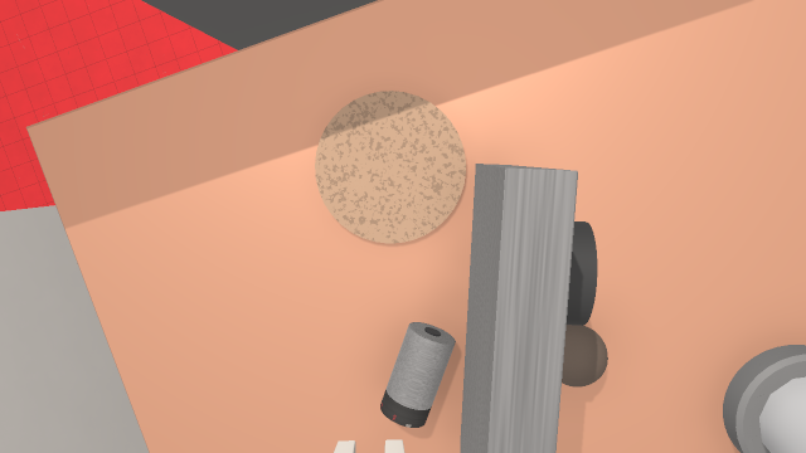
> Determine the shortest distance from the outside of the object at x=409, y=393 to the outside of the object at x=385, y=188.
54 mm
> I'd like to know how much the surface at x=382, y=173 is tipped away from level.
0°
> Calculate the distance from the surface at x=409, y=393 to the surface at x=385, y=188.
135 mm
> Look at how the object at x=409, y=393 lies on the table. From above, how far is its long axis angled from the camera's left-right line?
71°
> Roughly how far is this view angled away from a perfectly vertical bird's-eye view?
9°
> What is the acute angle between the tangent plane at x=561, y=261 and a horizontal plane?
0°
